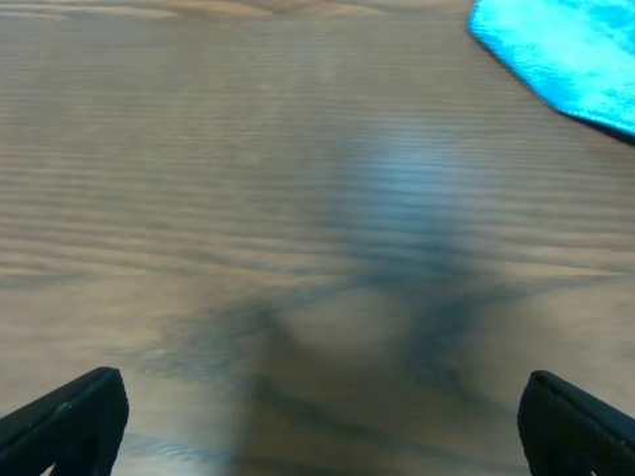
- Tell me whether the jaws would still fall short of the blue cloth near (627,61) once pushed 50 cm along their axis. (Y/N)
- N
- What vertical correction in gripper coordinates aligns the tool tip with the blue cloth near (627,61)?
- Up by 5.6 cm
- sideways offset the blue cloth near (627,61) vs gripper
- Right by 18.0 cm
